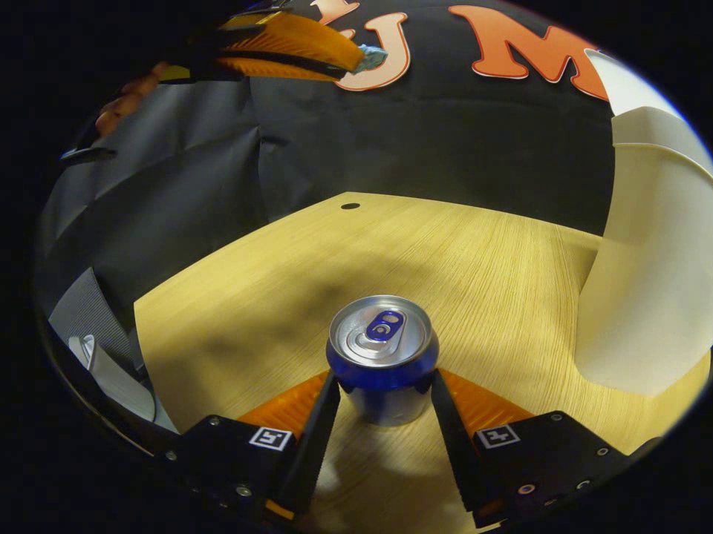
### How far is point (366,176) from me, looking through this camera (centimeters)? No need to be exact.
roughly 65 cm

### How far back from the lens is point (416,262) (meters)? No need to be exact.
roughly 0.34 m

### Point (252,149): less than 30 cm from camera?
no

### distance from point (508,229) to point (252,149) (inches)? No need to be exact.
roughly 29 in

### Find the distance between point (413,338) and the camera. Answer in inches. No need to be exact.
roughly 4 in

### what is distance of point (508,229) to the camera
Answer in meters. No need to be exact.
roughly 0.39 m

